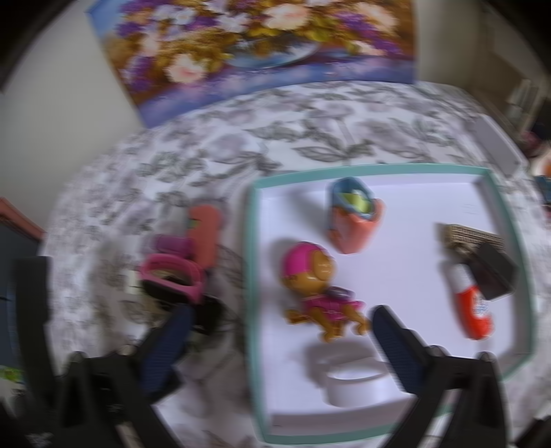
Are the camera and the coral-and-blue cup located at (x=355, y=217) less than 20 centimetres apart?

yes

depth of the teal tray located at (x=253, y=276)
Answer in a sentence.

The camera is separated from the teal tray located at (x=253, y=276) by 17.1 centimetres.

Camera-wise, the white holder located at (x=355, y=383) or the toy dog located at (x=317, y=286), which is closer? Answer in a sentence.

When the white holder located at (x=355, y=383) and the toy dog located at (x=317, y=286) are compared by distance to the camera, the closer is the white holder.

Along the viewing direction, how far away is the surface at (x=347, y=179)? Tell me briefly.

The surface at (x=347, y=179) sits 13.1 centimetres from the camera.

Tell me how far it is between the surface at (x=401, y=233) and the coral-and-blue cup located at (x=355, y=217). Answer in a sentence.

Between the surface at (x=401, y=233) and the coral-and-blue cup located at (x=355, y=217), the distance is 8.9 centimetres.

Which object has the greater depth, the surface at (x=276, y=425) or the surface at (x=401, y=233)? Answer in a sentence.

Between the surface at (x=276, y=425) and the surface at (x=401, y=233), the object deeper in the scene is the surface at (x=401, y=233).

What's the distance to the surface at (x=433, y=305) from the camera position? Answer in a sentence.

Along the camera's viewing axis, the surface at (x=433, y=305) is 14.4 centimetres out.

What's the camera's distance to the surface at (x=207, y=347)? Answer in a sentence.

The surface at (x=207, y=347) has a depth from the camera of 17.1 centimetres.

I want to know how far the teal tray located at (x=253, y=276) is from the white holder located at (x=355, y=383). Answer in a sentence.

From the teal tray located at (x=253, y=276) to the white holder located at (x=355, y=383) it is 11.2 centimetres.

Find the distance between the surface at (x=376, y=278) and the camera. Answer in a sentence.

The camera is separated from the surface at (x=376, y=278) by 16.5 centimetres.

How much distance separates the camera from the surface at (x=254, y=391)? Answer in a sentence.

From where the picture was taken, the surface at (x=254, y=391) is about 12.8 centimetres away.

